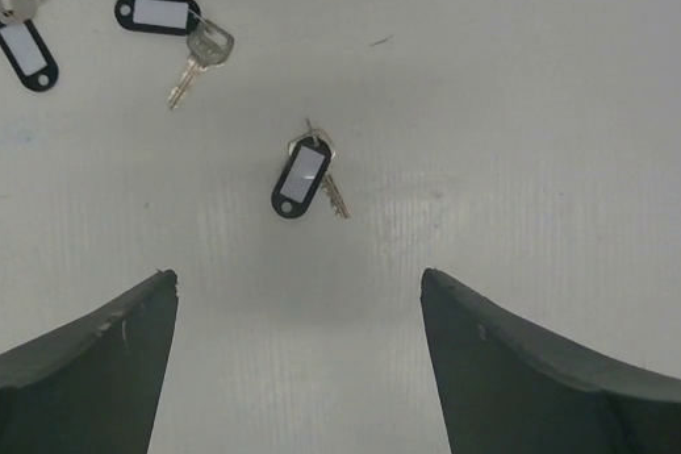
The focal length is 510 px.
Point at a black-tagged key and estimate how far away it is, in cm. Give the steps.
Pixel: (145, 12)
Edges: (114, 9), (199, 17)
Size in the image = sqrt((199 - 114)^2 + (17 - 9)^2) = 85 px
Physical size ≈ 4.8 cm
Depth = focal length * physical size / size in the image = 510 * 4.8 / 85 = 28.8 cm
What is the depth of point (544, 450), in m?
0.075
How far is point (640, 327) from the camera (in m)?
0.293
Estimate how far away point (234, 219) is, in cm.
29.3
